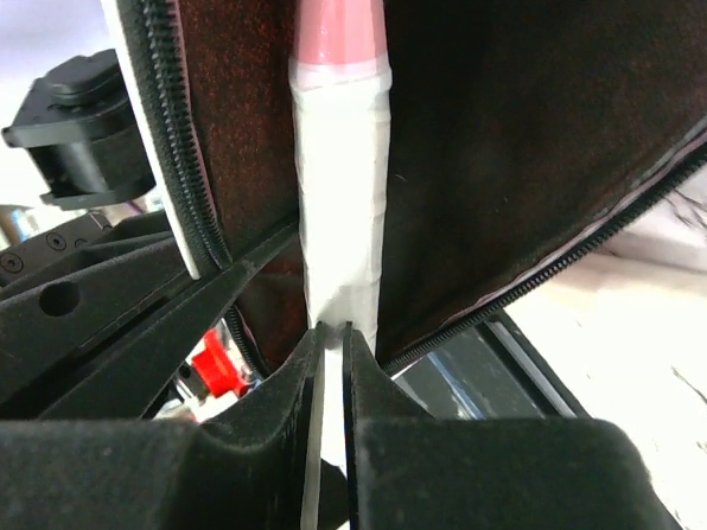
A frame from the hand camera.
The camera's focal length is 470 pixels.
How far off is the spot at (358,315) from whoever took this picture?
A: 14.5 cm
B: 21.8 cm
A
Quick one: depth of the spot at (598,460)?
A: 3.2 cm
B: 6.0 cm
A
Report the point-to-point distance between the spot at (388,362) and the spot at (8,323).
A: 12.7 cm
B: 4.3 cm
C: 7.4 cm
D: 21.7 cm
A
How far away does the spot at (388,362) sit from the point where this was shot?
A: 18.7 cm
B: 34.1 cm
A
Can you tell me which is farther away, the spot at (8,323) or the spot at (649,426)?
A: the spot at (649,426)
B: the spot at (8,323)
A
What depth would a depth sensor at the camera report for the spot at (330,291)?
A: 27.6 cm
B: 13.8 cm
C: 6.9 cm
B
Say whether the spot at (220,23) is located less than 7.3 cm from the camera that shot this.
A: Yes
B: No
B
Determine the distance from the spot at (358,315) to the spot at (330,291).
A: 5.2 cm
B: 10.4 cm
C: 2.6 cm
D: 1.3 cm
D
